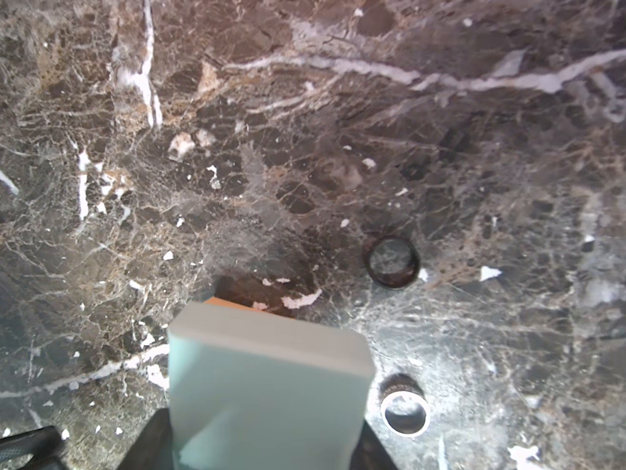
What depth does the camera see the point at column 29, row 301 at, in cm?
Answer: approximately 18.6 centimeters
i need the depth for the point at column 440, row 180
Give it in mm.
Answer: approximately 160 millimeters
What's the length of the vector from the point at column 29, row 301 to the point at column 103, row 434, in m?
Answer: approximately 0.097 meters
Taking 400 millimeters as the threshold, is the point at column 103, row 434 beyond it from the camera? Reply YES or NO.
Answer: NO
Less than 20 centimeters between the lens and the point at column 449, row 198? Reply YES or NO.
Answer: YES
